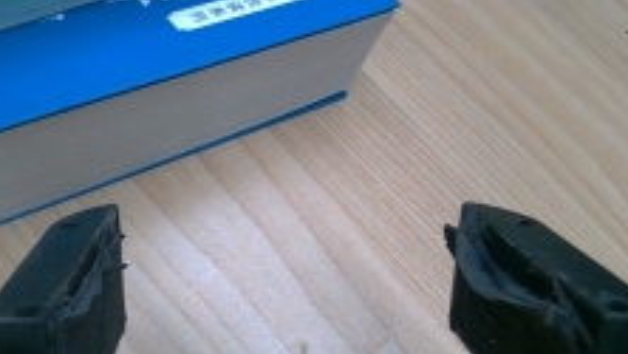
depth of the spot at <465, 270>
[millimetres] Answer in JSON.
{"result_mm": 94}
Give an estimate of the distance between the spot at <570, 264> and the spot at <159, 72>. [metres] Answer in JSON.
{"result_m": 0.090}
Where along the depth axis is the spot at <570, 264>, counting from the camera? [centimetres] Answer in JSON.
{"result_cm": 8.3}
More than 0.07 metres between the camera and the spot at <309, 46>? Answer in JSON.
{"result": true}
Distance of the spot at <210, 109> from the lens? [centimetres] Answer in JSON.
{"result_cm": 15.4}
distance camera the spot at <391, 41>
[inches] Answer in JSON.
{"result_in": 8.8}
